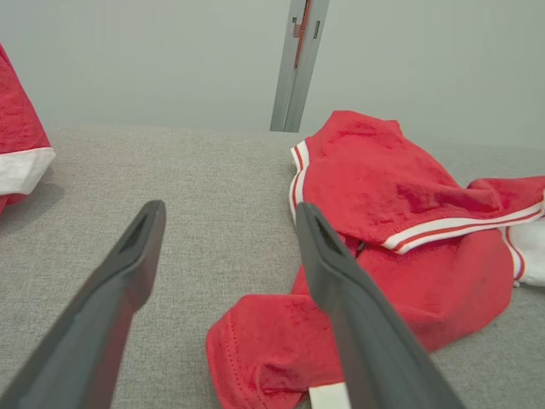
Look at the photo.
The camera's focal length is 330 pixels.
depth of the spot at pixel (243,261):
256 mm
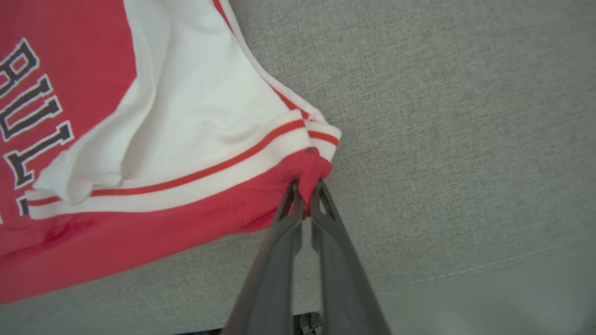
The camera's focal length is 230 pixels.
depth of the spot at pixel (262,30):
130 mm
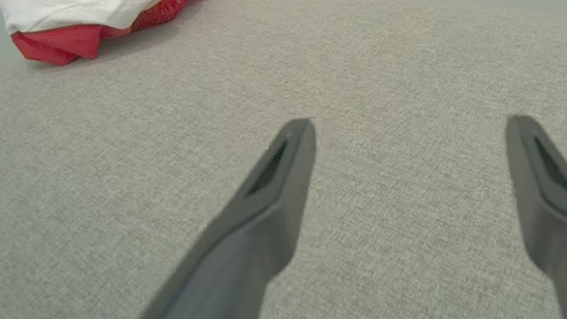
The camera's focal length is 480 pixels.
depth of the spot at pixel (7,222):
321 mm
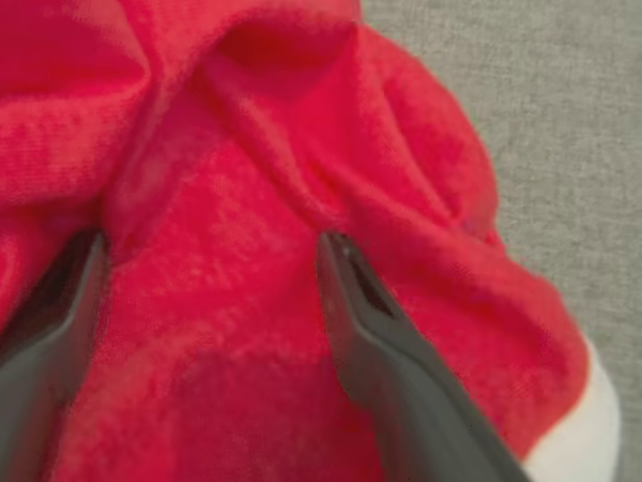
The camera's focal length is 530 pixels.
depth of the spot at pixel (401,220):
112 mm
